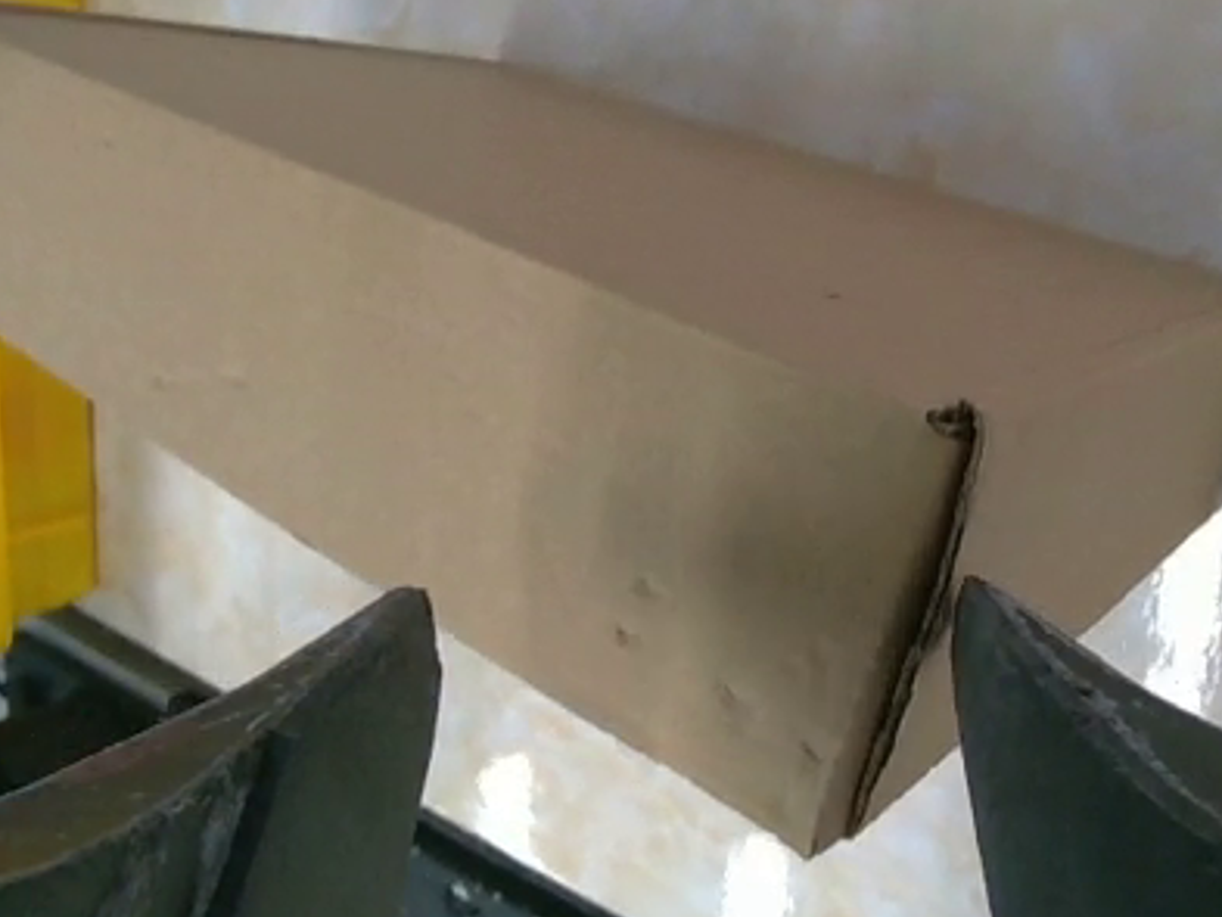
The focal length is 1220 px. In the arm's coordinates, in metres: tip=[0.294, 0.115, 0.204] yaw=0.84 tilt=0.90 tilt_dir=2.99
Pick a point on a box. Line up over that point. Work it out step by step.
Box: at (688, 402)
Spot straight below the gripper: (704, 607)
Error right in the picture ≈ -0.004 m
Error up in the picture ≈ 0.025 m
Picture right, in the arm's axes = (cos(yaw), sin(yaw)) = (cos(0.84), sin(0.84)) = (0.667, 0.745)
Picture up, in the arm's axes = (-sin(yaw), cos(yaw)) = (-0.745, 0.667)
Move = error right * picture right + error up * picture up = -0.004 * (0.667, 0.745) + 0.025 * (-0.745, 0.667) = (-0.021, 0.014) m
Target = tip + move = (0.294, 0.115) + (-0.021, 0.014) = (0.273, 0.129) m
Length of the move = sqrt((-0.021)^2 + 0.014^2) = 0.025 m
Lined up to begin with (within 0.02 m)? 0.025 >= 0.02, so no
